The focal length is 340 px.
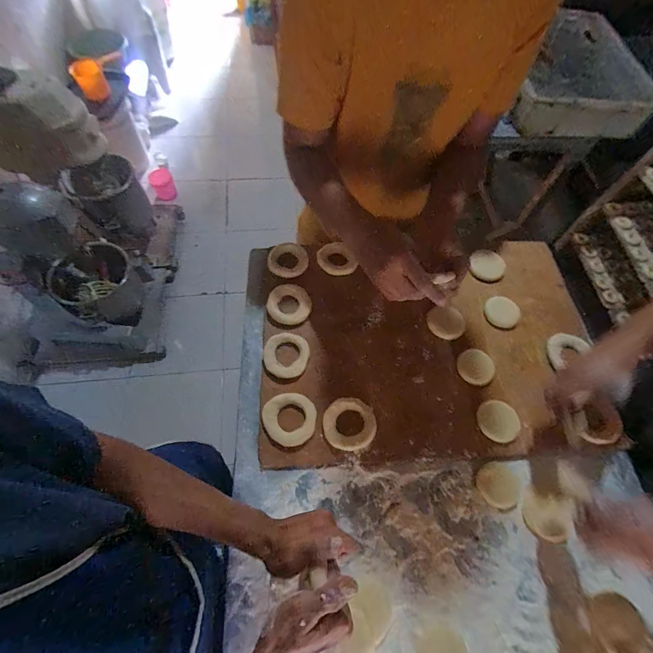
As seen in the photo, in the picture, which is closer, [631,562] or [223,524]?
[223,524]

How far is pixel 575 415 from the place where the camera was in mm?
468

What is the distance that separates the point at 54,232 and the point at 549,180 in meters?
2.035

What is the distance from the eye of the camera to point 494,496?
20.08 inches

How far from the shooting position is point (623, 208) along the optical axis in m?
1.493

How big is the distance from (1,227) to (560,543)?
1745 mm

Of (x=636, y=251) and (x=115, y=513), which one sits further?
(x=636, y=251)

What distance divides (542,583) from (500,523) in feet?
0.275

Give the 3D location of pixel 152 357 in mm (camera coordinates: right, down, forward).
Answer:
(-822, 146, 1606)

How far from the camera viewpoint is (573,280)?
5.711ft

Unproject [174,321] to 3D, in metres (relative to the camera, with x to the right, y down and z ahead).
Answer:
(-0.742, -0.023, 1.660)

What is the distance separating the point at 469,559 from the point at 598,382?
30.9cm

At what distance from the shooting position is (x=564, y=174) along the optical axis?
1502 millimetres

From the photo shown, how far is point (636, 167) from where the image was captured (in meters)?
1.425

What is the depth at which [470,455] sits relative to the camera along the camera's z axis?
536 mm

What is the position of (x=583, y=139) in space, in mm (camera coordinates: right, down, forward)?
(1041, -758, 1374)

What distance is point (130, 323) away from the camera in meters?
1.519

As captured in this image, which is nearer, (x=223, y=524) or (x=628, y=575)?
(x=223, y=524)

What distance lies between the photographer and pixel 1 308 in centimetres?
135.3

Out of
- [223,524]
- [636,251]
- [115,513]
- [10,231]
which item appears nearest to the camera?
[115,513]

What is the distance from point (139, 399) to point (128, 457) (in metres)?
1.348

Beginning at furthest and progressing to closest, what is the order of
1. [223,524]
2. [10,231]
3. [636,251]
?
1. [636,251]
2. [10,231]
3. [223,524]

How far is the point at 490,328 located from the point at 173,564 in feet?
1.977
